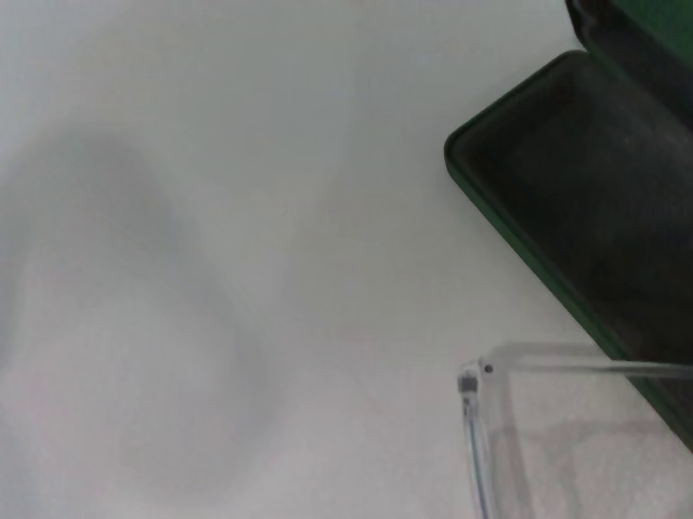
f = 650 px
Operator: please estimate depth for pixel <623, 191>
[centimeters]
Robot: 22 centimeters.
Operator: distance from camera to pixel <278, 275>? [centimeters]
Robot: 25 centimeters.
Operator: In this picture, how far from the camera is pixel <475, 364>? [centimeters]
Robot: 22 centimeters.
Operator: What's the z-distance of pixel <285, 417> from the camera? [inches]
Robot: 9 inches.
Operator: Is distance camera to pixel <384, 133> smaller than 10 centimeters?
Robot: Nope.
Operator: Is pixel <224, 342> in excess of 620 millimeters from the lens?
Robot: Nope.
